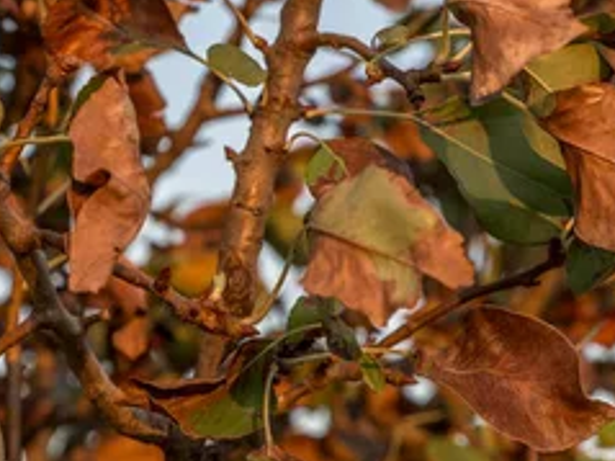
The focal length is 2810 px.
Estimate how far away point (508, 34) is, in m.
1.003
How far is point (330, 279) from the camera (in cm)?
95.5
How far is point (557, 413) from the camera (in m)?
1.055
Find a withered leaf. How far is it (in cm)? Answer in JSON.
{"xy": [106, 184], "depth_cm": 99.1}
